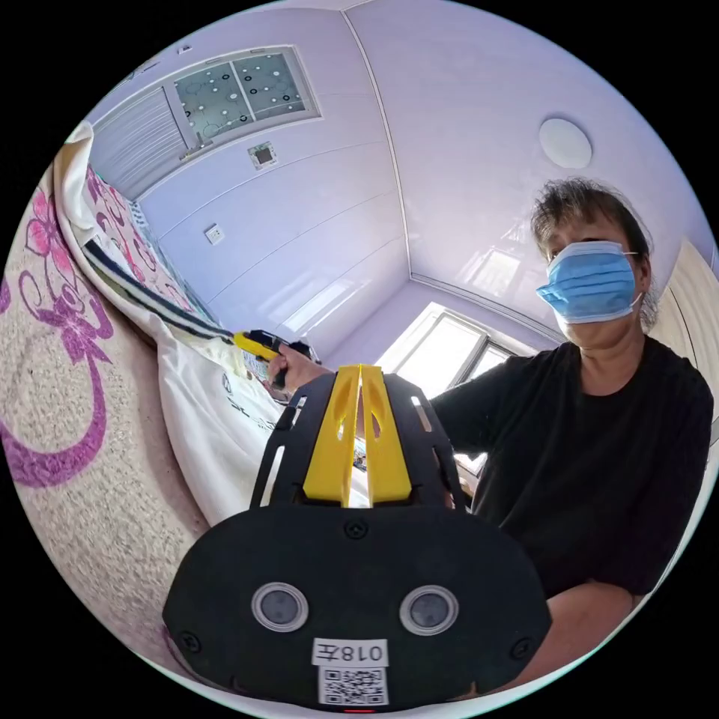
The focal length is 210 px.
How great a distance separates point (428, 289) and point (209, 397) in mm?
3452

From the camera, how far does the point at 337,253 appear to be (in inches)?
84.17

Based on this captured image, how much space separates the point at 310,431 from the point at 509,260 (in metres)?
2.94

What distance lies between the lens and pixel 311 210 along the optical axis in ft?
5.40

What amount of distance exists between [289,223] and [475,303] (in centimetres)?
270.6

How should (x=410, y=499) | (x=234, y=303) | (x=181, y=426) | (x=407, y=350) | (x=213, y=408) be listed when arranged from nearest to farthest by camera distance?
(x=410, y=499), (x=181, y=426), (x=213, y=408), (x=234, y=303), (x=407, y=350)

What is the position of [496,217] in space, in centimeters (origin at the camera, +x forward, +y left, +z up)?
(170.3, -151.2, 165.6)

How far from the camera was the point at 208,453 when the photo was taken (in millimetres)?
134

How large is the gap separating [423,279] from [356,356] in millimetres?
1755

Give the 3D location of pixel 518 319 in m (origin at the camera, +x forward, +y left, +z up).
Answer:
(2.401, -2.185, 0.646)

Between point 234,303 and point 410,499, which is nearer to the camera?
point 410,499

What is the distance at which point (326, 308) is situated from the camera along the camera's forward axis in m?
2.45

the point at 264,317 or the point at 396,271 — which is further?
the point at 396,271

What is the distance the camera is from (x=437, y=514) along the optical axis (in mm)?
48

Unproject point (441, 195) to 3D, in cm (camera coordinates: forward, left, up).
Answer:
(191.9, -95.8, 204.9)

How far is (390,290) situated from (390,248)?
0.67 metres

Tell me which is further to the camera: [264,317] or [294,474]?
[264,317]

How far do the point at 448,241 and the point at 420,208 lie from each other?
577 millimetres

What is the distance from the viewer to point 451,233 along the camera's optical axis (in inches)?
89.24

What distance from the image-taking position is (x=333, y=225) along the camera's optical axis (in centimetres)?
190.1

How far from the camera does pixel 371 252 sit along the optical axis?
2473mm

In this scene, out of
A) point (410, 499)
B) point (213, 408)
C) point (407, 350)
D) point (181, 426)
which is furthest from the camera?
point (407, 350)

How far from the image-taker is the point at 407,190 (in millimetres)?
2139
